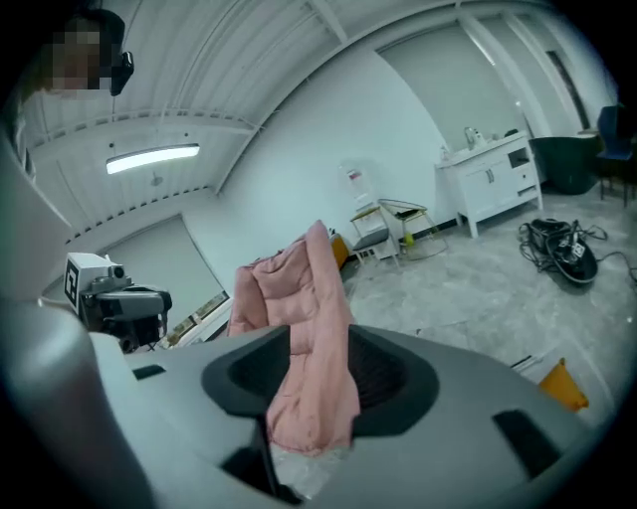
Which one's further back, the surface at (381,245) or the surface at (236,178)?
[1] the surface at (381,245)
[2] the surface at (236,178)
-> [2]
I want to know how far the surface at (281,200) is from the camera.
[1] 1.46 meters
[2] 2.44 meters
-> [2]
What's the range from the camera to the surface at (444,158)?
[1] 1.16 meters
[2] 0.70 meters
[3] 1.92 meters
[4] 0.42 meters
-> [1]
Find the distance between the surface at (289,151) and the camera.
[1] 3.02 meters
[2] 4.55 meters
[3] 2.00 meters
[4] 6.86 meters
-> [3]
